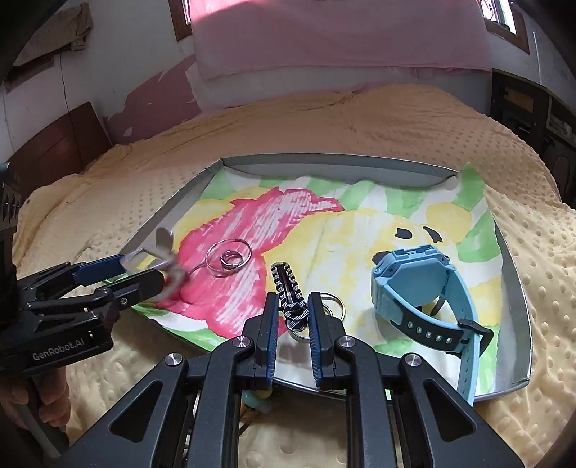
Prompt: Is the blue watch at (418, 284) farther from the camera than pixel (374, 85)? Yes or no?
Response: No

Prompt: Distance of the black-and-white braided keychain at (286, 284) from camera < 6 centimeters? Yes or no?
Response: No

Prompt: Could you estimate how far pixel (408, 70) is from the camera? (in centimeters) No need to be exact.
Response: It's 60 centimeters away.

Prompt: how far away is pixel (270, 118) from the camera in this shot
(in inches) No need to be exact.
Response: Approximately 29 inches.

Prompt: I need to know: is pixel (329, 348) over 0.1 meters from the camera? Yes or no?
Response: No

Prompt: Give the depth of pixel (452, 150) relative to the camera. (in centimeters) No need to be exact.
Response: The camera is 30 centimeters from pixel (452, 150).

